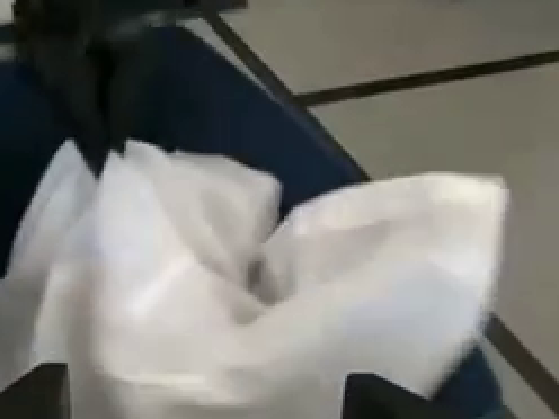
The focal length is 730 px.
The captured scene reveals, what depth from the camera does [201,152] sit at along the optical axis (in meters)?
0.58

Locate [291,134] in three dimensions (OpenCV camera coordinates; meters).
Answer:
(0.006, -0.051, 0.514)

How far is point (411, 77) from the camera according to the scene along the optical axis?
2677mm

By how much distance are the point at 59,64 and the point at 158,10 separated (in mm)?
56

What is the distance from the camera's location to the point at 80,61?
363 mm

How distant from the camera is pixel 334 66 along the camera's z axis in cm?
263.2

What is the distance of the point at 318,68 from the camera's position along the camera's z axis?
2599mm

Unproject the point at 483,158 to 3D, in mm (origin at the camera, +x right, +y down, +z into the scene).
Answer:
(602, -147, 2396)

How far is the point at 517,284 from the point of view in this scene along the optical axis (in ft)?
6.57

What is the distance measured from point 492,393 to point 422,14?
283.1cm

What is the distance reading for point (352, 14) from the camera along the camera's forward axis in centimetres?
293.2

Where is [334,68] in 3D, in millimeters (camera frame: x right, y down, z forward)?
(171, -475, 2620)

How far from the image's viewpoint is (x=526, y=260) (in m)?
2.08

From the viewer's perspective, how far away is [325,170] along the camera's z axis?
0.49 meters

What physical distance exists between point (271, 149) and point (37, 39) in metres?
0.21
